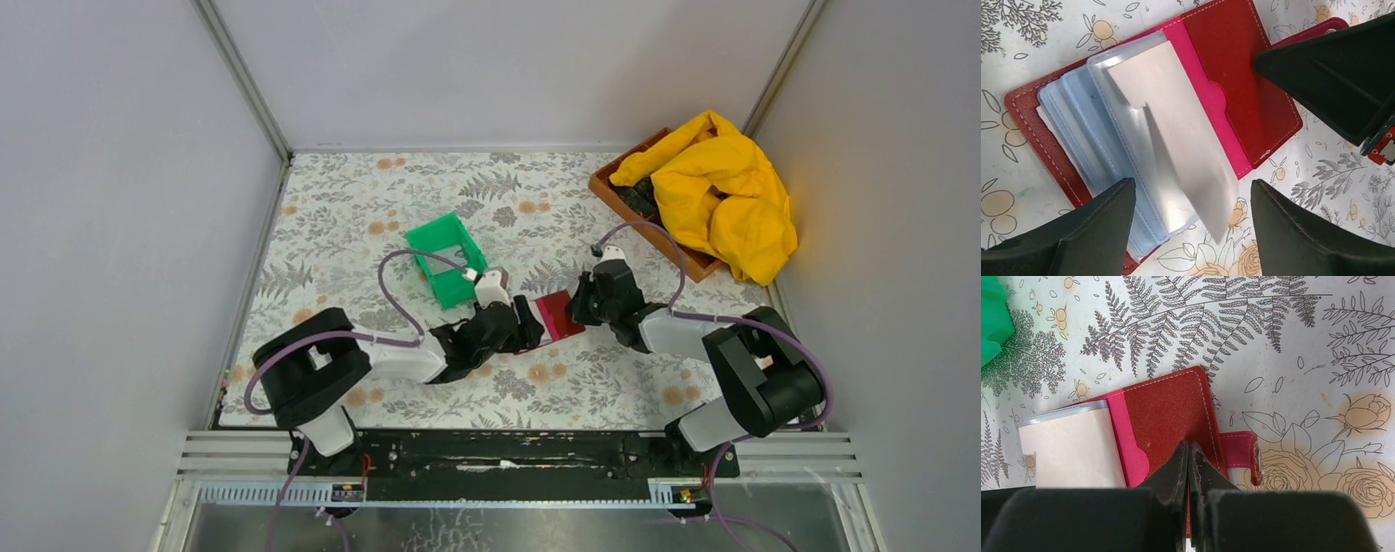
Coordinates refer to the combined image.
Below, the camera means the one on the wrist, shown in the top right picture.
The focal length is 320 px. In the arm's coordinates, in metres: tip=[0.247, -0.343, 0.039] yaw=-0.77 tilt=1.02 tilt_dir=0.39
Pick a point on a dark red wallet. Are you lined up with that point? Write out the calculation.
Dark red wallet: pixel (1237, 76)
Where the gripper would land if lowered straight down: (1187, 184)
Gap right in the image ≈ 0.050 m
Gap up in the image ≈ 0.064 m
Image right, in the arm's axes = (cos(yaw), sin(yaw)) = (cos(-0.77), sin(-0.77)) = (0.718, -0.696)
Image up, in the arm's axes = (-sin(yaw), cos(yaw)) = (0.696, 0.718)
Move = gap right * image right + gap up * image up = 0.050 * (0.718, -0.696) + 0.064 * (0.696, 0.718) = (0.080, 0.011) m
Target = tip + move = (0.247, -0.343) + (0.080, 0.011) = (0.327, -0.332) m
Length of the move = sqrt(0.080^2 + 0.011^2) = 0.081 m
Lined up (within 0.02 m)? 0.081 >= 0.02, so no
